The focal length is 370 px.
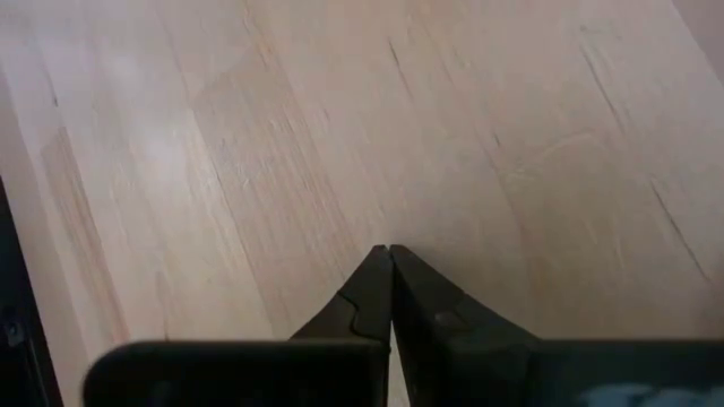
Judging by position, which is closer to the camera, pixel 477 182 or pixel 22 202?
pixel 477 182

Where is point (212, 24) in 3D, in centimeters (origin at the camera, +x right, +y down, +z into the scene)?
(-5.6, -6.8, 13.8)

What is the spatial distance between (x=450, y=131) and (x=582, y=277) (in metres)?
0.048

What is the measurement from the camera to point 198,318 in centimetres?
15.3

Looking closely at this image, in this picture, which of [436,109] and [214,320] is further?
[214,320]

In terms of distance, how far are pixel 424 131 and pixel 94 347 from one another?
0.211m

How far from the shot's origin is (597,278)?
0.085 meters

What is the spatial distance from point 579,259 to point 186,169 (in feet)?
0.464

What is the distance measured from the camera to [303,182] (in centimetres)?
12.3

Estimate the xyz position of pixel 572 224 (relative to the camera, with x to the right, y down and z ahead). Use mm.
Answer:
(50, 5, 86)

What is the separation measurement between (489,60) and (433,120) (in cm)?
2.0

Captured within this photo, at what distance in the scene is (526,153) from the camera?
0.295 ft

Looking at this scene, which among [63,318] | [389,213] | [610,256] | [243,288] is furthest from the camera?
[63,318]

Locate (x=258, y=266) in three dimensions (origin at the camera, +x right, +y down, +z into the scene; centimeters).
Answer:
(-3.8, 2.3, 13.5)

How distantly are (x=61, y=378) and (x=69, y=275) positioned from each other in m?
0.067

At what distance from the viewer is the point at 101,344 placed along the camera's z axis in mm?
193

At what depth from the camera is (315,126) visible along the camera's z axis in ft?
0.390

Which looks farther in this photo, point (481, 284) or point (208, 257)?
point (208, 257)

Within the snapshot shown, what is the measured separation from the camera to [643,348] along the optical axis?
0.035 metres

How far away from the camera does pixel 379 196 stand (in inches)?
4.32

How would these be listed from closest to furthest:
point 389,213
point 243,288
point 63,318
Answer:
1. point 389,213
2. point 243,288
3. point 63,318

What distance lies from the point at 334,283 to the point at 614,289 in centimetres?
7.6

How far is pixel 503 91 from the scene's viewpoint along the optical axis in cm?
9.1
